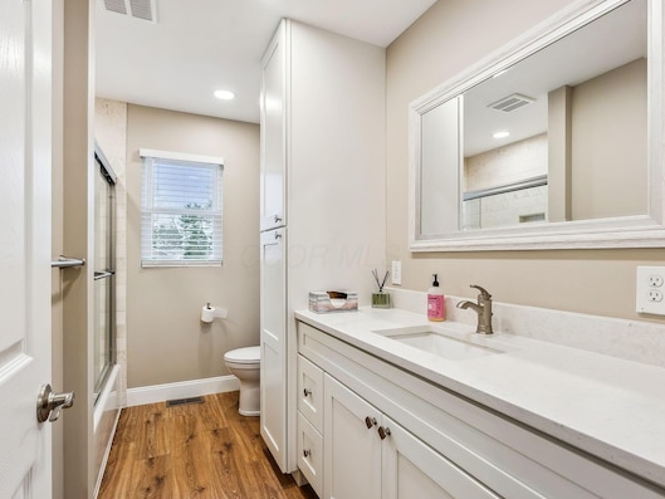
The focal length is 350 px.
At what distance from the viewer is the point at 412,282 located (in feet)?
6.04

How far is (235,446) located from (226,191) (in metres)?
2.03

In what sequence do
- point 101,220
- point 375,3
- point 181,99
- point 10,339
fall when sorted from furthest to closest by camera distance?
1. point 181,99
2. point 101,220
3. point 375,3
4. point 10,339

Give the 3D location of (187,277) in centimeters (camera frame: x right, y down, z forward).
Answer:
(-124, 24, 293)

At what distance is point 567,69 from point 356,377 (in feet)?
4.19

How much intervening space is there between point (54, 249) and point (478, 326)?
153 cm

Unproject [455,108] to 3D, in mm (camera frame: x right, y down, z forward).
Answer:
(564, -647, 1636)

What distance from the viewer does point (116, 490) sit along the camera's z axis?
168cm

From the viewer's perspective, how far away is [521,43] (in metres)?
1.33

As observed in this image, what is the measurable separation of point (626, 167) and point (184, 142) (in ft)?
9.66

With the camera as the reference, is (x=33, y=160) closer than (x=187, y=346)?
Yes

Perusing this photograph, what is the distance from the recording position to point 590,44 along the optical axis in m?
1.14

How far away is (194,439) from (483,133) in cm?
240

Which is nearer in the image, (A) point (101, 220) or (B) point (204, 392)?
(A) point (101, 220)

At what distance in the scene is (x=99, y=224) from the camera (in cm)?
208

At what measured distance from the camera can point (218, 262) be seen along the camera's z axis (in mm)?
3033

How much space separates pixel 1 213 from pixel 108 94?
8.94 feet

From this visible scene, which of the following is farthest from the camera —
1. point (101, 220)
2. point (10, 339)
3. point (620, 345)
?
point (101, 220)

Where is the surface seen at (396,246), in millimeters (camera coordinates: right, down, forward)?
(357, -12, 1970)

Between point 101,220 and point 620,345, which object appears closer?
point 620,345

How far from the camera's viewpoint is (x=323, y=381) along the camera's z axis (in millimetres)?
1496

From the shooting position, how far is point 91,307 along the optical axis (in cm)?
133

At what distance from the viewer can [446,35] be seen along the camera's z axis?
168 cm
